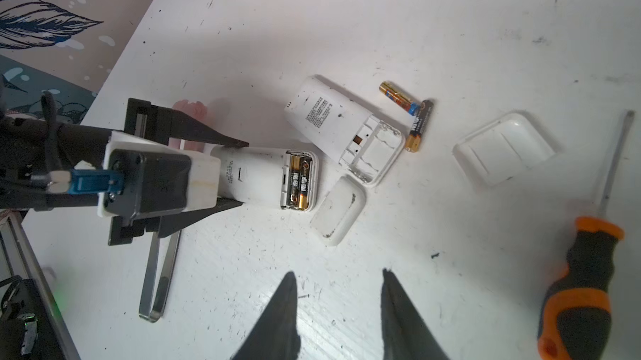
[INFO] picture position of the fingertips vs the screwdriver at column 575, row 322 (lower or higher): higher
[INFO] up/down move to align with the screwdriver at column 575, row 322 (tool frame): down 1.7 in
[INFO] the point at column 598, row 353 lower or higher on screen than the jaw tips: lower
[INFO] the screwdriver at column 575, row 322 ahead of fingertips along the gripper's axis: 0.3 in
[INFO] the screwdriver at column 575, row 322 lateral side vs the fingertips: right
